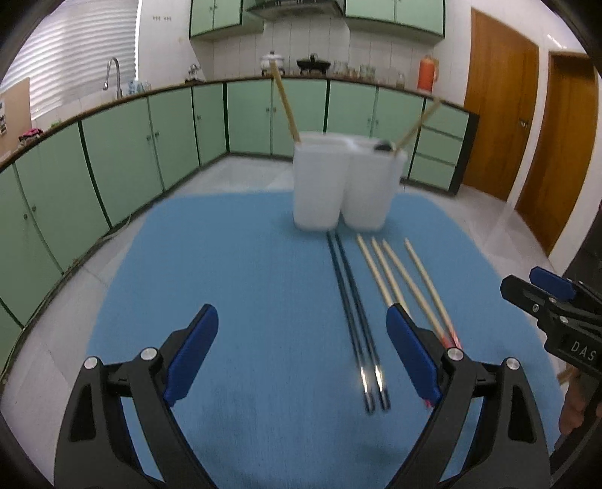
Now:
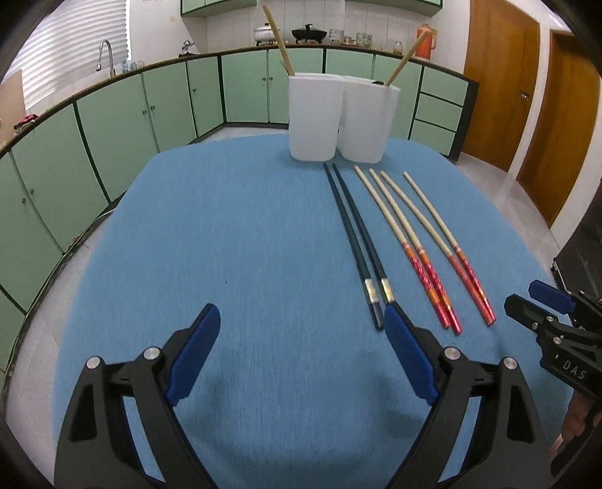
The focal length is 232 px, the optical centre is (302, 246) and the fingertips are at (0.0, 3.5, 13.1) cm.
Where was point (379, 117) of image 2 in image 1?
[384, 185]
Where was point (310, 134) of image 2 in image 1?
[314, 204]
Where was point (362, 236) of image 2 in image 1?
[360, 321]
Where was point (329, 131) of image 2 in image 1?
[333, 201]
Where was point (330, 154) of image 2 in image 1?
[333, 222]
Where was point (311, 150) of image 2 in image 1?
[314, 219]
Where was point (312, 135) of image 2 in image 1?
[316, 206]
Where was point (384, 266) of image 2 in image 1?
[378, 351]
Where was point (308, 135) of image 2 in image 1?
[312, 205]
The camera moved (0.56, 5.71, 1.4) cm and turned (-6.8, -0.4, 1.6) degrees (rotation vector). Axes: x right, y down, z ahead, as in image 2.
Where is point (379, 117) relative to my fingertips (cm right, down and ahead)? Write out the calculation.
Same point in image 1: (384, 185)
Lens distortion: too large to triangulate
Depth ≈ 26.4 cm
Right of the camera ≈ 10.4 cm
Down from the camera ≈ -17.4 cm
From the fingertips = (right, down, depth) - fingertips = (10.4, -17.4, 26.4) - (0.0, 3.5, 13.1) = (10.4, -20.9, 13.3) cm
If I closed now, would that point be between the fingertips? no
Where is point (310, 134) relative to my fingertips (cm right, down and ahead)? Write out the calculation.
Same point in image 1: (314, 204)
Lens distortion: too large to triangulate
Depth ≈ 28.2 cm
Right of the camera ≈ 1.1 cm
Down from the camera ≈ -15.0 cm
From the fingertips = (right, down, depth) - fingertips = (1.1, -15.0, 28.2) - (0.0, 3.5, 13.1) = (1.1, -18.5, 15.1) cm
If I closed now, would that point be between the fingertips? no
